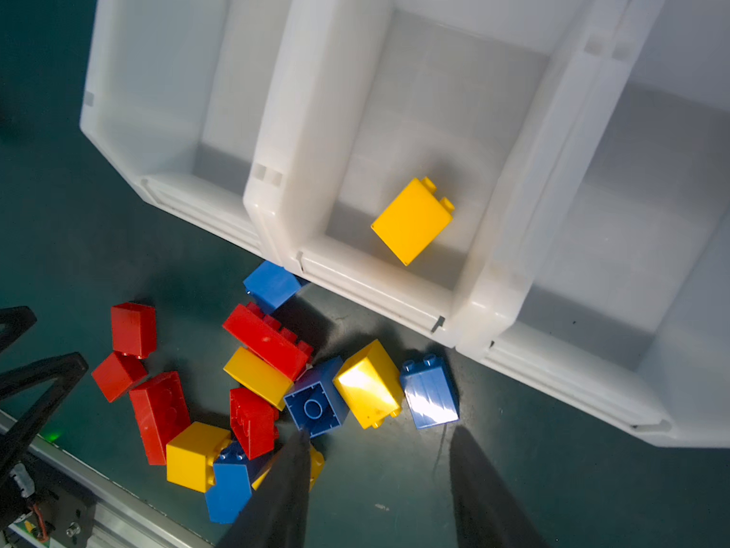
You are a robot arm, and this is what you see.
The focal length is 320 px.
the small yellow brick at <417, 216> grasp width (mm) ... 38
